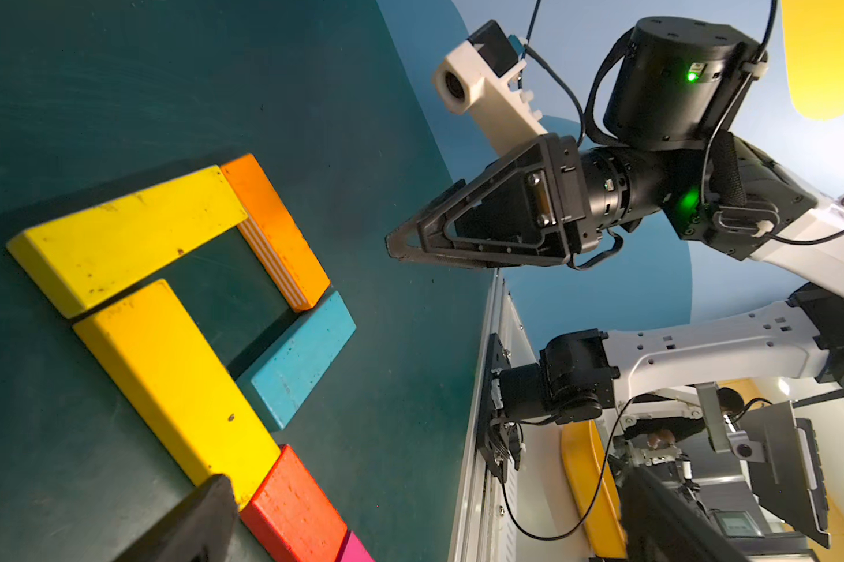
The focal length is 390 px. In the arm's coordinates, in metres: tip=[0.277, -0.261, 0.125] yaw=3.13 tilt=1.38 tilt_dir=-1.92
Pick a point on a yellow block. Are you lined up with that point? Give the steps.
Yellow block: pixel (144, 338)
Going straight down, the gripper lands at: (152, 515)
Offset right in the picture ≈ -0.035 m
Offset up in the picture ≈ 0.046 m
Picture right, in the arm's axes = (cos(yaw), sin(yaw)) = (cos(3.13), sin(3.13)) = (-1.000, 0.012)
Picture up, in the arm's axes = (-sin(yaw), cos(yaw)) = (-0.012, -1.000)
Move = offset right * picture right + offset up * picture up = -0.035 * (-1.000, 0.012) + 0.046 * (-0.012, -1.000) = (0.034, -0.046) m
Goal = tip + move = (0.277, -0.261) + (0.034, -0.046) = (0.311, -0.307) m
Length of the move = sqrt(0.034^2 + (-0.046)^2) = 0.057 m
Lined up (within 0.02 m)? 0.057 >= 0.02, so no
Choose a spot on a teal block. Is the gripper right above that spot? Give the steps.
Teal block: pixel (279, 381)
Going straight down, the gripper lands at: (152, 515)
Offset right in the picture ≈ 0.029 m
Offset up in the picture ≈ 0.055 m
Picture right, in the arm's axes = (cos(yaw), sin(yaw)) = (cos(3.13), sin(3.13)) = (-1.000, 0.012)
Picture up, in the arm's axes = (-sin(yaw), cos(yaw)) = (-0.012, -1.000)
Move = offset right * picture right + offset up * picture up = 0.029 * (-1.000, 0.012) + 0.055 * (-0.012, -1.000) = (-0.030, -0.055) m
Goal = tip + move = (0.277, -0.261) + (-0.030, -0.055) = (0.247, -0.316) m
Length of the move = sqrt((-0.030)^2 + (-0.055)^2) = 0.063 m
Lined up (within 0.02 m)? 0.063 >= 0.02, so no
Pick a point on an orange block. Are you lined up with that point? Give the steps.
Orange block: pixel (271, 232)
Going straight down, the gripper lands at: (152, 515)
Offset right in the picture ≈ -0.001 m
Offset up in the picture ≈ 0.121 m
Picture right, in the arm's axes = (cos(yaw), sin(yaw)) = (cos(3.13), sin(3.13)) = (-1.000, 0.012)
Picture up, in the arm's axes = (-sin(yaw), cos(yaw)) = (-0.012, -1.000)
Move = offset right * picture right + offset up * picture up = -0.001 * (-1.000, 0.012) + 0.121 * (-0.012, -1.000) = (0.000, -0.121) m
Goal = tip + move = (0.277, -0.261) + (0.000, -0.121) = (0.277, -0.382) m
Length of the move = sqrt(0.000^2 + (-0.121)^2) = 0.121 m
Lined up (within 0.02 m)? 0.121 >= 0.02, so no
